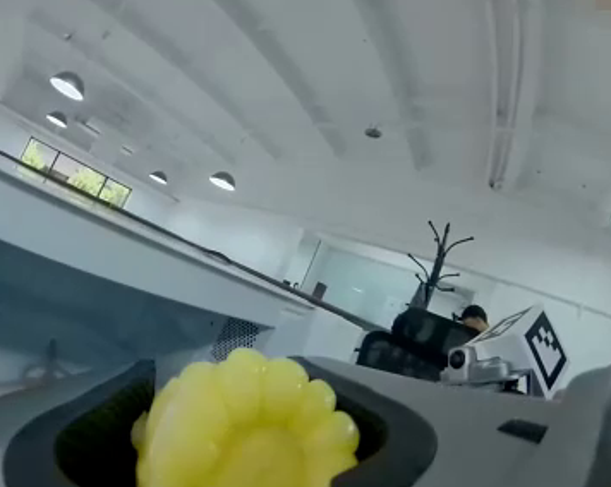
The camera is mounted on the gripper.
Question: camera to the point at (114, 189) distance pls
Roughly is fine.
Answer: about 537 centimeters

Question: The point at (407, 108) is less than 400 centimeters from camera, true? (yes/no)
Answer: yes

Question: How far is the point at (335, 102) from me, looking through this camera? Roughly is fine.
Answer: about 370 centimeters

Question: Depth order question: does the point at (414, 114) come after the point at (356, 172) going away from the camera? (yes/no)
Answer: no

